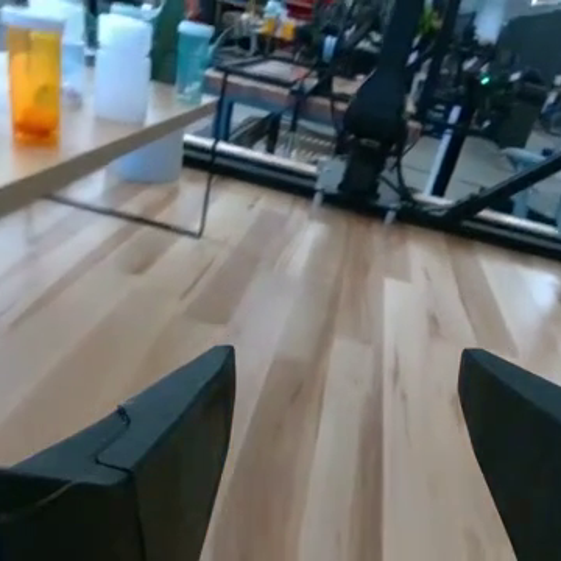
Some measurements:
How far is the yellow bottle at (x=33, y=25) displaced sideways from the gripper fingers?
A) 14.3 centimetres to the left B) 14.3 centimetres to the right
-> A
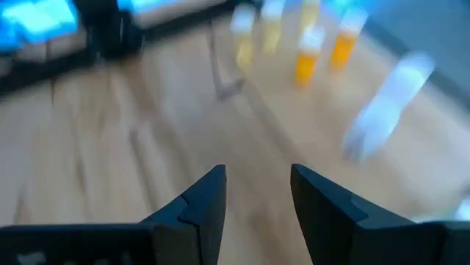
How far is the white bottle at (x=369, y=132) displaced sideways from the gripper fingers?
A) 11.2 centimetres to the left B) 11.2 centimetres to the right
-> B
